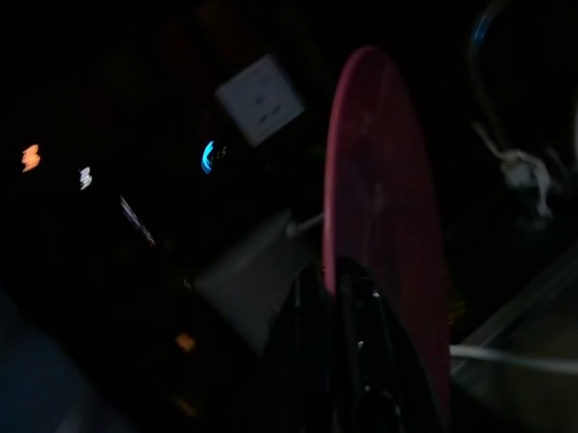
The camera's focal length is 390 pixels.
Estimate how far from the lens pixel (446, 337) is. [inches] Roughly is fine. I'd say 9 in.
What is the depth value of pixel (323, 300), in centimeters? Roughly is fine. Its depth is about 9 cm.
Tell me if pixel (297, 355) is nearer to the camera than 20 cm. Yes
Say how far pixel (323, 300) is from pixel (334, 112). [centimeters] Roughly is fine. It comes to 6 cm.
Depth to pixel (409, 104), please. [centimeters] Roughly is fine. The depth is 20 cm.
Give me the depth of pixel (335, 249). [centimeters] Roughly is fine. Looks like 11 cm.
